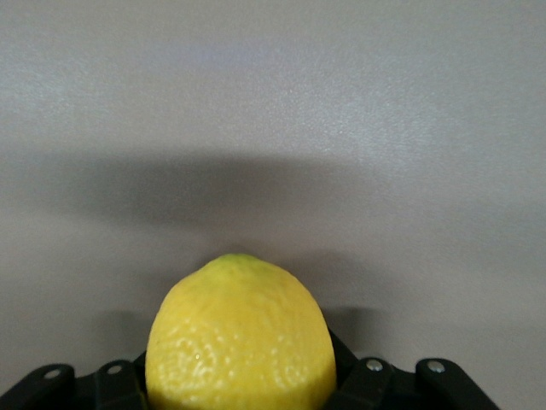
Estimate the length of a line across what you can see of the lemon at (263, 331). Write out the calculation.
Actual size ≈ 6.1 cm
Edge pixels: (150, 331), (328, 331)
Size in the image = 328 - 150 = 178 px
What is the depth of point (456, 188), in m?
0.141
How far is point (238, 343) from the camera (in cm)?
9.7
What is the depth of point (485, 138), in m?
0.137
